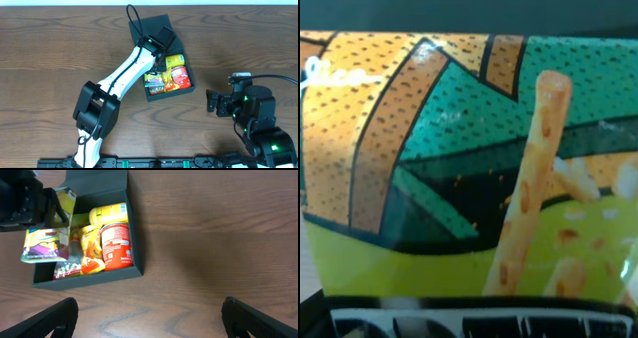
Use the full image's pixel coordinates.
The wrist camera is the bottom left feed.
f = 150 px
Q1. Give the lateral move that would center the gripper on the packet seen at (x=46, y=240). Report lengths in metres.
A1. 0.179 metres to the left.

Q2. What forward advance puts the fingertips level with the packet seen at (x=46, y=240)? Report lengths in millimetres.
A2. 176 millimetres.

